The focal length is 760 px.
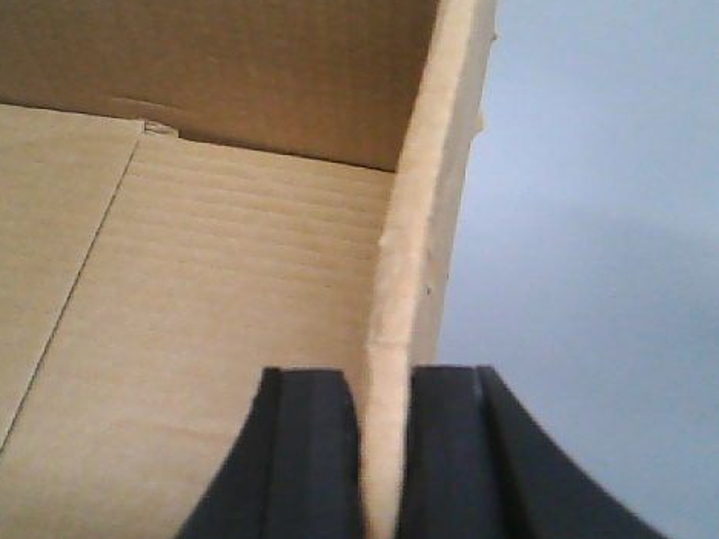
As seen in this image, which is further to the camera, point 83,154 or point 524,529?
point 83,154

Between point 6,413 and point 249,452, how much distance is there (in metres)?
0.239

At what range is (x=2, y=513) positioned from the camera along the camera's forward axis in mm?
279

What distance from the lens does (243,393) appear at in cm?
29.1

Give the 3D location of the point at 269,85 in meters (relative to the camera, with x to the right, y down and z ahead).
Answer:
(-0.036, -0.075, 0.302)

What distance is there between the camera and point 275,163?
0.340 m

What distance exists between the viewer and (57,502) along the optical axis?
0.281m

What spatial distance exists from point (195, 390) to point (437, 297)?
0.175m

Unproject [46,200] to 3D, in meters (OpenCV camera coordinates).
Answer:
(-0.137, -0.031, 0.335)

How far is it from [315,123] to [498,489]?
24.9cm

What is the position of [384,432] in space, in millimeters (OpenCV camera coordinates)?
(3, 19, 93)

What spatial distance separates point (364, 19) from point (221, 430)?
0.155 m

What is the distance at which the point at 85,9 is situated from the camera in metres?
0.286

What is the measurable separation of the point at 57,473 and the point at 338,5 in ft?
0.643

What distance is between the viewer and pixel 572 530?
0.238 ft

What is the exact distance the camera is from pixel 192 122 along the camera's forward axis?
33.5 centimetres

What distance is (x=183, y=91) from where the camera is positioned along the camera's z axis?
1.045 feet

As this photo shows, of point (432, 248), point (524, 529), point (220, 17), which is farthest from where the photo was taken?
point (220, 17)

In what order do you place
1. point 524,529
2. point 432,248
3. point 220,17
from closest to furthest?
point 524,529 → point 432,248 → point 220,17

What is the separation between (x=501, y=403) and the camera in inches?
3.79

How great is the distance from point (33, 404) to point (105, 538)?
6.0 cm

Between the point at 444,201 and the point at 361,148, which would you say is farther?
the point at 361,148
